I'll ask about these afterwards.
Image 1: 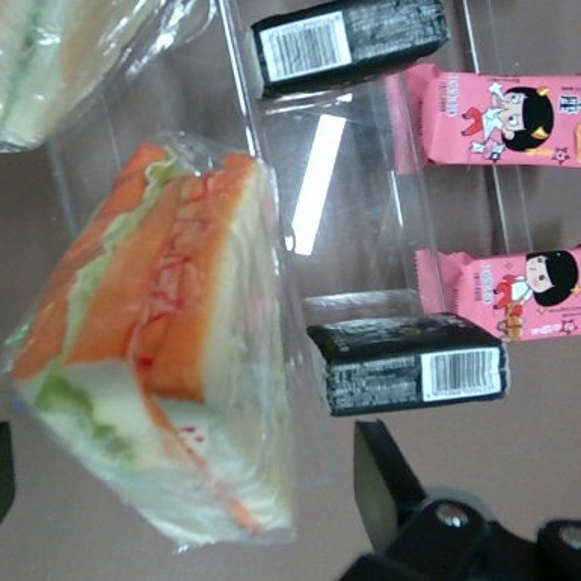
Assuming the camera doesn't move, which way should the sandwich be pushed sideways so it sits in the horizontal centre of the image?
right
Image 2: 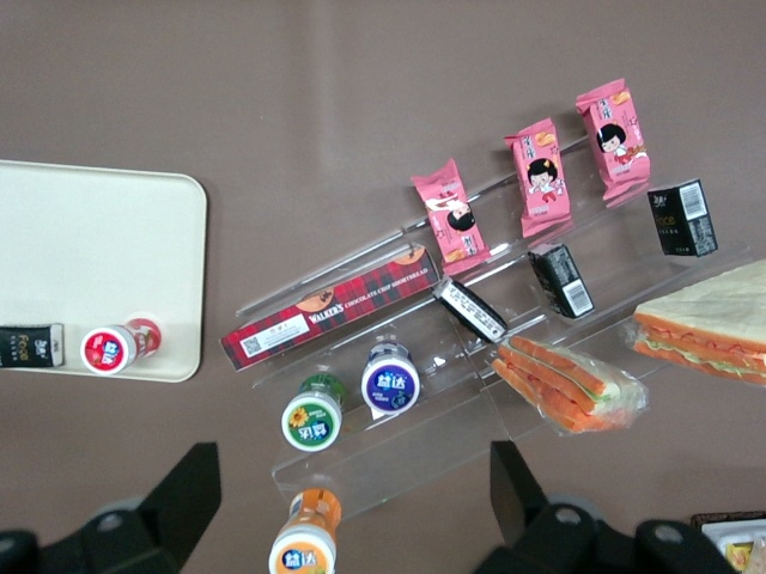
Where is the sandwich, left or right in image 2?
right
